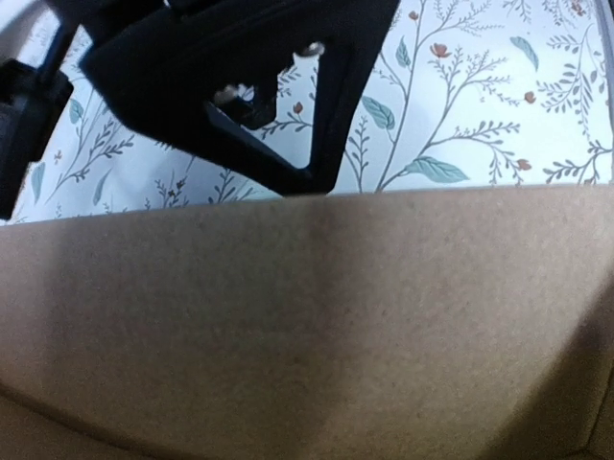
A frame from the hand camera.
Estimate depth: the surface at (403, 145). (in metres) Somewhere near 0.148m.
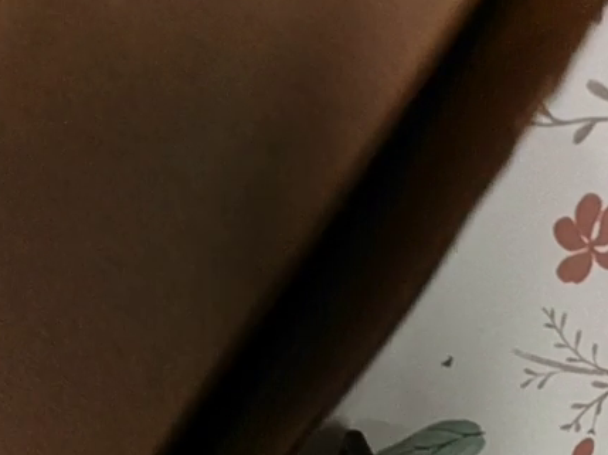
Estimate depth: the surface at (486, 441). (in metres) Somewhere near 0.093m.
